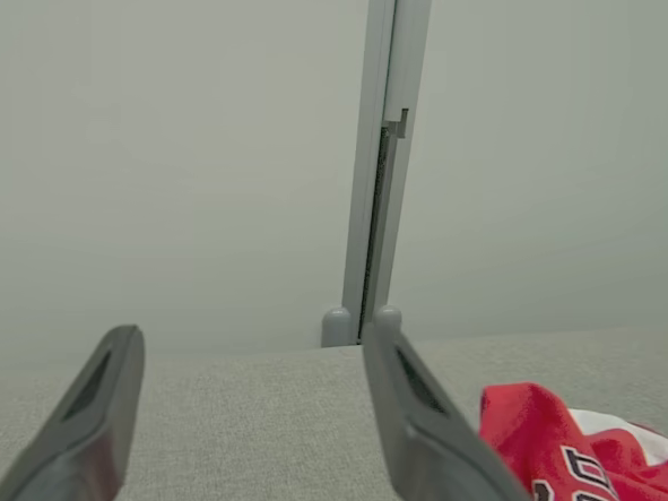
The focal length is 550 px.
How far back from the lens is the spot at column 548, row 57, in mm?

Roughly 722 mm from the viewpoint.

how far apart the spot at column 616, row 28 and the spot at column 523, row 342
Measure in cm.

Around 46.8 cm, point to point.

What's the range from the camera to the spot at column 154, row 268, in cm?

The spot at column 154, row 268 sits about 68.3 cm away.

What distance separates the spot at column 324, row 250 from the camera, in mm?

Somewhere near 738 mm.

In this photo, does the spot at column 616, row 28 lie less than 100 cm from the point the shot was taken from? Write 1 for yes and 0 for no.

1

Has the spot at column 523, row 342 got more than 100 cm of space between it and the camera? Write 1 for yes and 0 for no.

0

